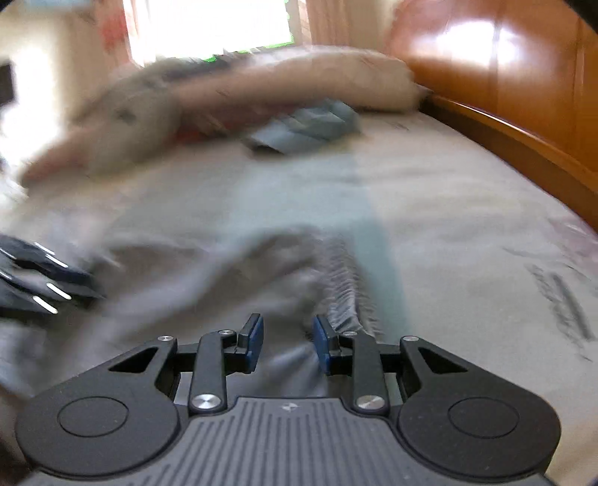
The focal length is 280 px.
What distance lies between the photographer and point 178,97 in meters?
0.702

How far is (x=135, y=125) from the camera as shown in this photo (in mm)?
619

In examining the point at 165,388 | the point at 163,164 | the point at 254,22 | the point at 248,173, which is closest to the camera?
the point at 165,388

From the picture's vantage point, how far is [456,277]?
19.3 cm

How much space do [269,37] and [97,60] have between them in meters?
1.697

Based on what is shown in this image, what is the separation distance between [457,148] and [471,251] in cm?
35.0

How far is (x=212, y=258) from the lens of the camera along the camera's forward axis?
25.4 cm

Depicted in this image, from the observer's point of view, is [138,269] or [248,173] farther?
[248,173]

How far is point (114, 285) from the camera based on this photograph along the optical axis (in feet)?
0.803

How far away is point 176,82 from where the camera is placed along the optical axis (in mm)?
728

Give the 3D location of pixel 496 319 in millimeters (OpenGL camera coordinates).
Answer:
(143, -43, -153)

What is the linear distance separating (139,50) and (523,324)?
3.020 m

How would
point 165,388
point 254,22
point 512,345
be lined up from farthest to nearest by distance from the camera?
point 254,22 → point 512,345 → point 165,388

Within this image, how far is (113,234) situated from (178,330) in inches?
9.64

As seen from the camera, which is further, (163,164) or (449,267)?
(163,164)

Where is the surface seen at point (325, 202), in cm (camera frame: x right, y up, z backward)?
(4.0, 6.4, -32.4)

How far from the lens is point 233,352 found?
93mm

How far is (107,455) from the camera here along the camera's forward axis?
3.2cm

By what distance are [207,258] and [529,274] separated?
294 mm

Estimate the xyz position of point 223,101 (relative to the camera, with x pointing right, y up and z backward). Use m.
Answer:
(-0.200, 0.458, -0.714)

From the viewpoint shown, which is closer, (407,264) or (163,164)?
(407,264)

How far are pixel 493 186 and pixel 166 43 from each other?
2.908 meters

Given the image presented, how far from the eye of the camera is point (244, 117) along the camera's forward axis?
76.4cm
